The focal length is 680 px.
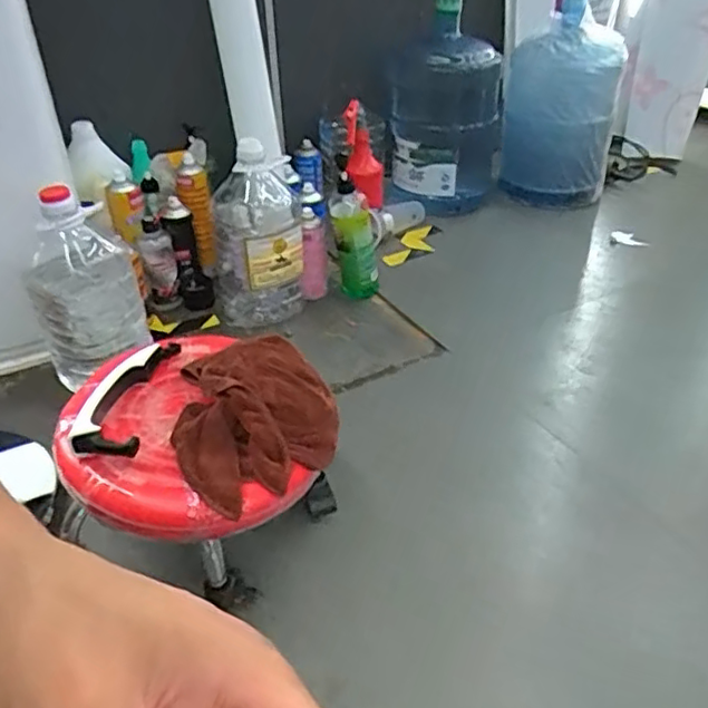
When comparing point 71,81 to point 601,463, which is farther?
point 71,81

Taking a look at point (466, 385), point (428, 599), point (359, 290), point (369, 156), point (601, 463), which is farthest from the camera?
point (369, 156)

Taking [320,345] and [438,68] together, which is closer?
[320,345]

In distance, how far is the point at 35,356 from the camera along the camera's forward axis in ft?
3.866

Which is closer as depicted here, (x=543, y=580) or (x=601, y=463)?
(x=543, y=580)

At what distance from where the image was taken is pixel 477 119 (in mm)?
1627

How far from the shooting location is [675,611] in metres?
0.758

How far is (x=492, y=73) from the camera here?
1.578 metres

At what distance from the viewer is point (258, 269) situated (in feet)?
4.073

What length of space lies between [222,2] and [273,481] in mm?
963

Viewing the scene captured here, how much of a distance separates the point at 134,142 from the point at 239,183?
0.377 m

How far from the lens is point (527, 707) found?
2.332 ft

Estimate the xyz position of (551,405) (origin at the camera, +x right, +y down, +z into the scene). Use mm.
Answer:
(320, 83, 1096)

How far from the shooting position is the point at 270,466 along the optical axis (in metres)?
0.740

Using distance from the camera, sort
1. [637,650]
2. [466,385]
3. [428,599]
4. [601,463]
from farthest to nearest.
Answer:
[466,385] > [601,463] > [428,599] > [637,650]

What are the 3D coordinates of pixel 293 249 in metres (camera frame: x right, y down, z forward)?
(-0.112, -0.196, 1.277)

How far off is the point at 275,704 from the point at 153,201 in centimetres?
130.4

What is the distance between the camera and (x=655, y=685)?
70.1 centimetres

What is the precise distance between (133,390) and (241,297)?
1.780ft

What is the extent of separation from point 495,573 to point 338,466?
0.296 m

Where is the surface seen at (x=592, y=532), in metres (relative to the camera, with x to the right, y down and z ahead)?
(0.307, 0.229, 0.867)

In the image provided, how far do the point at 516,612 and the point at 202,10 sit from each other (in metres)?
1.174

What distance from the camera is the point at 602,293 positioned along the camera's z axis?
1.369 metres
